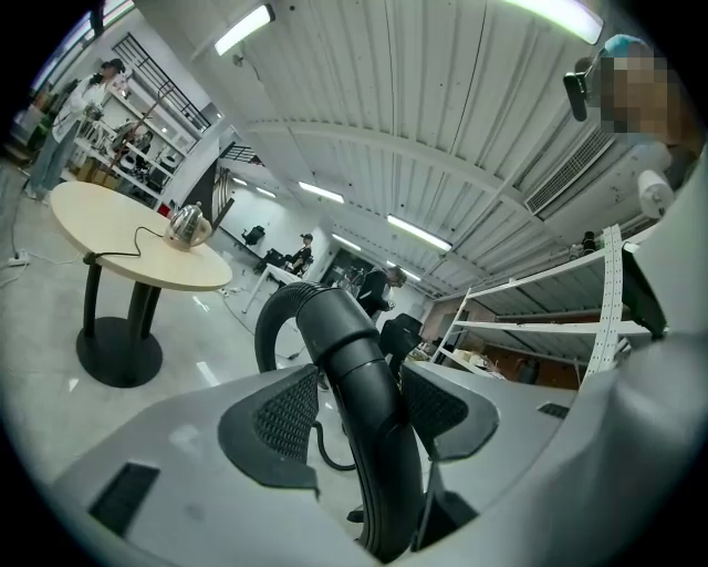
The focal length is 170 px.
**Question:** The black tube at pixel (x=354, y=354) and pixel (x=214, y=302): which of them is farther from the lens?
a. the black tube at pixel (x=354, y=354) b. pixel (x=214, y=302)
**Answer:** b

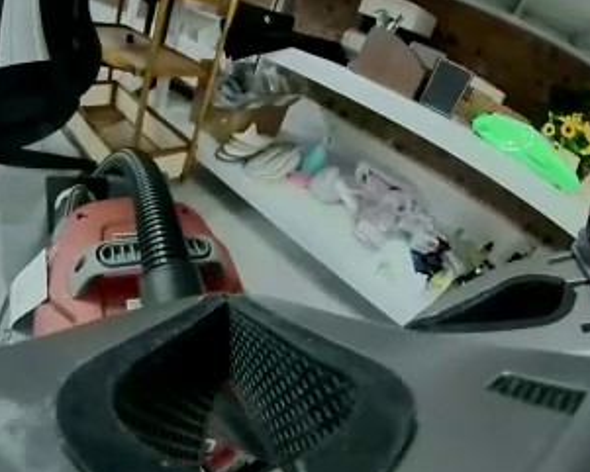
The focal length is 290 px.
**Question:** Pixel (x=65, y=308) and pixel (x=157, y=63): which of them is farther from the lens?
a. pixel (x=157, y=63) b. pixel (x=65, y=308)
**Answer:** a

